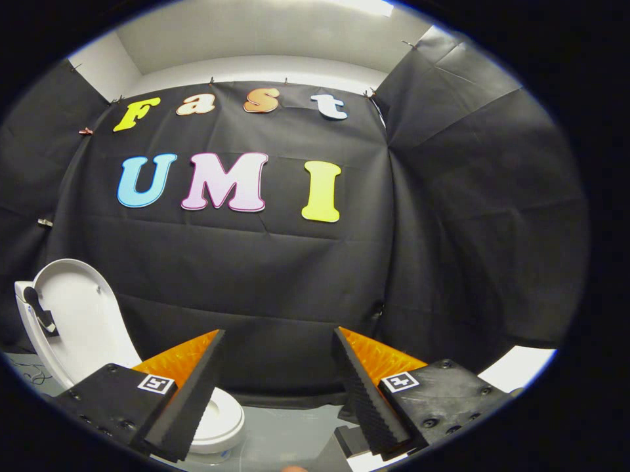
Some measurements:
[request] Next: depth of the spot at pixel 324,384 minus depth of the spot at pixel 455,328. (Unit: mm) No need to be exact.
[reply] 173 mm
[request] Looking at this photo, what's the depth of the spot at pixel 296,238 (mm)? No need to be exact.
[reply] 840 mm
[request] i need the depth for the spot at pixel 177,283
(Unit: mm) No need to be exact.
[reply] 701 mm
